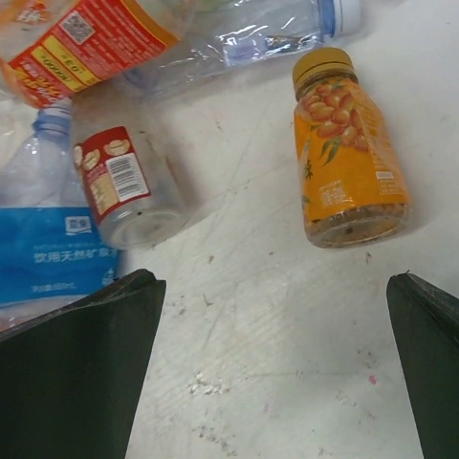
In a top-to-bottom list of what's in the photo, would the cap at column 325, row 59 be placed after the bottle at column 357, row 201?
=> no
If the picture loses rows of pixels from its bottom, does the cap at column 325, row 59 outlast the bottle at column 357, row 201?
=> yes
